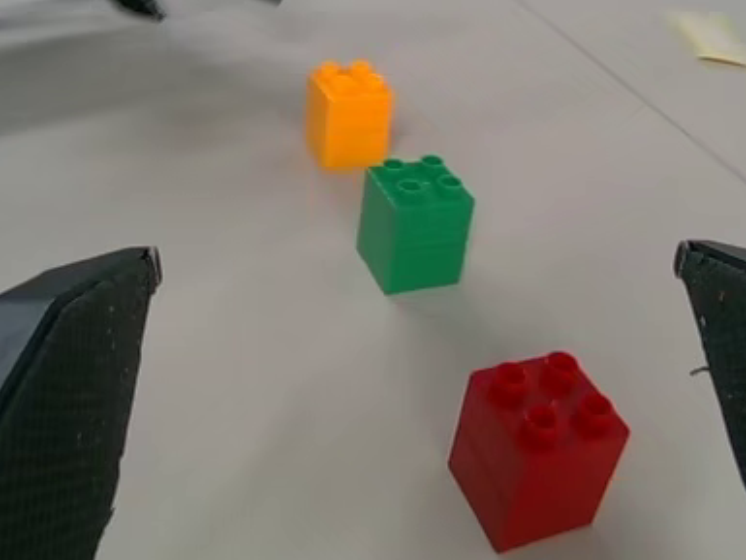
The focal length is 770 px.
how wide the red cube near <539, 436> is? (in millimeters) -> The red cube near <539, 436>: about 50 millimeters.
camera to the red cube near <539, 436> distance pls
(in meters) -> About 0.186 meters from the camera.
